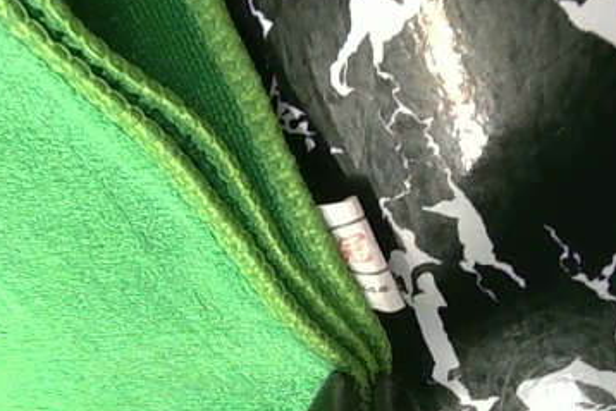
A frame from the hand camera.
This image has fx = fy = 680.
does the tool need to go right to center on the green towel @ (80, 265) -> No
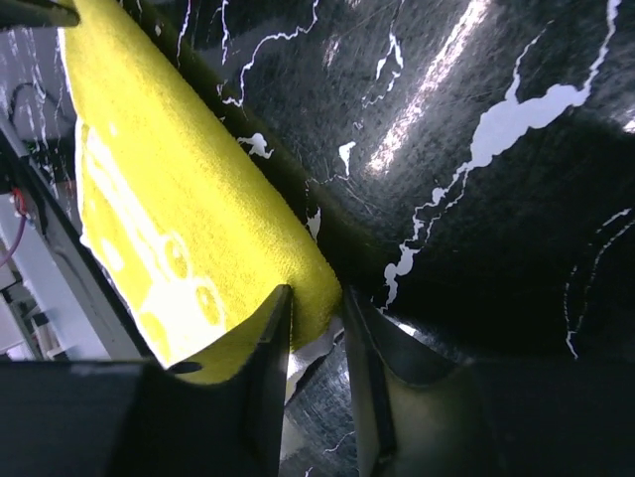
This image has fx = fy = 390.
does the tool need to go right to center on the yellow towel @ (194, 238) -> No
